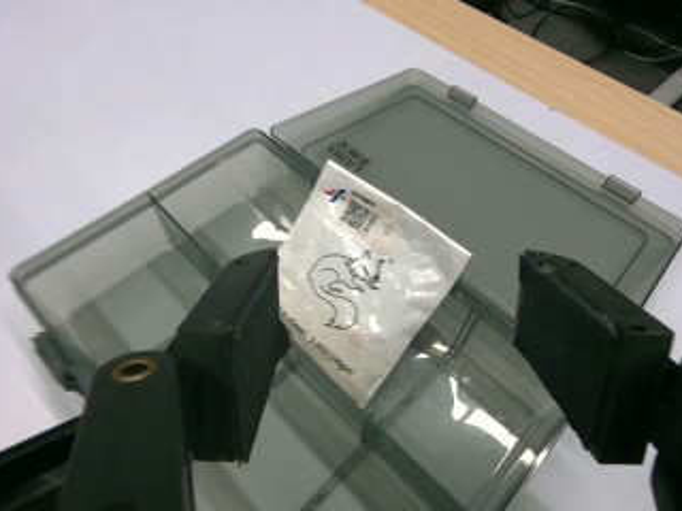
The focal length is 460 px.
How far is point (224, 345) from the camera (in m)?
0.07
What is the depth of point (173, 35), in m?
0.35
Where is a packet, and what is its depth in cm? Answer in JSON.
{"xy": [363, 284], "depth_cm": 20.2}
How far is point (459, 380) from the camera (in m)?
0.21
